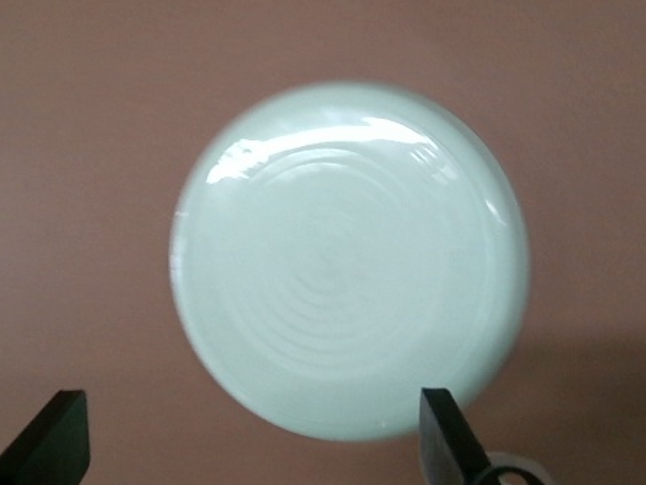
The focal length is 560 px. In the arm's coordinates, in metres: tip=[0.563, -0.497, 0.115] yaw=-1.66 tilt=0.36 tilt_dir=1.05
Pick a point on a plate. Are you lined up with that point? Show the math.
Plate: at (349, 246)
Where the gripper would land: (342, 330)
Gap right in the picture ≈ 0.004 m
Gap up in the picture ≈ 0.041 m
Picture right, in the arm's axes = (cos(yaw), sin(yaw)) = (cos(-1.66), sin(-1.66)) = (-0.089, -0.996)
Picture up, in the arm's axes = (-sin(yaw), cos(yaw)) = (0.996, -0.089)
Move = gap right × picture right + gap up × picture up = 0.004 × (-0.089, -0.996) + 0.041 × (0.996, -0.089) = (0.040, -0.008) m
Goal = tip + move = (0.563, -0.497) + (0.040, -0.008) = (0.603, -0.505) m
Distance to move = √(0.040² + (-0.008)²) = 0.041 m
Lined up (within 0.02 m)? 0.041 ≥ 0.02, so no
